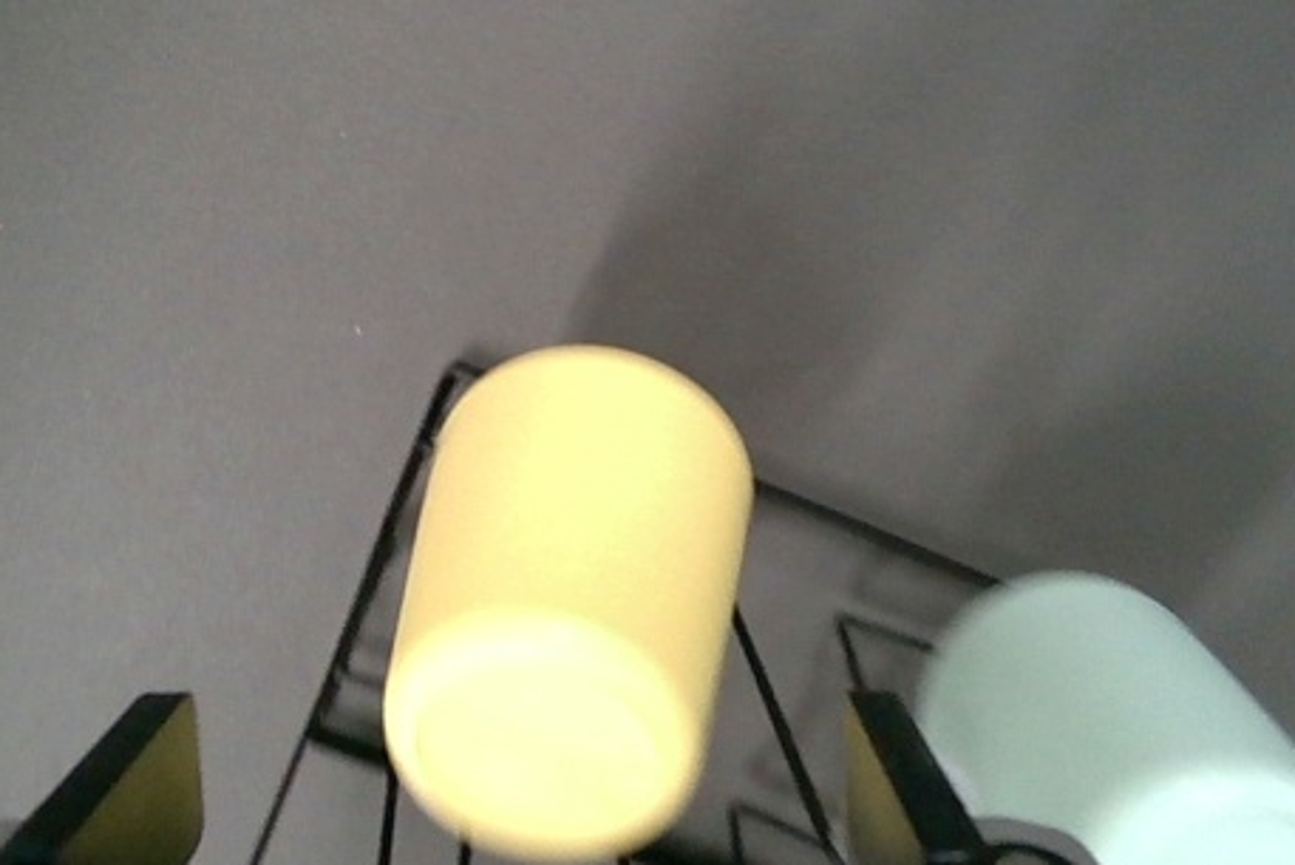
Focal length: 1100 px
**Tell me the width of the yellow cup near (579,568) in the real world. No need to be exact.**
About 6cm

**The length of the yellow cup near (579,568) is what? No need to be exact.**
About 10cm

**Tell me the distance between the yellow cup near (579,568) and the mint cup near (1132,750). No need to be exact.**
About 11cm

